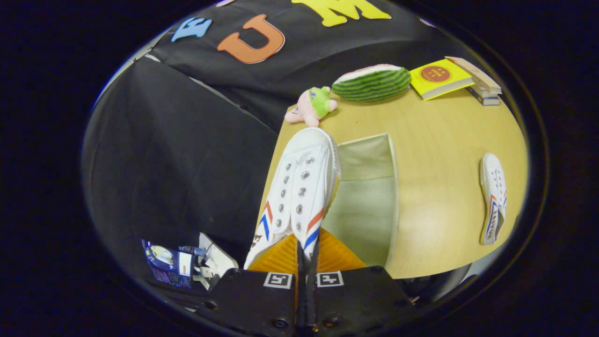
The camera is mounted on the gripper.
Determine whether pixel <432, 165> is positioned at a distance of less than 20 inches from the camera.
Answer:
yes
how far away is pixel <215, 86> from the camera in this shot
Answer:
25.2 inches
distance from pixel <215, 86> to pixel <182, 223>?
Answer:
37.7 inches
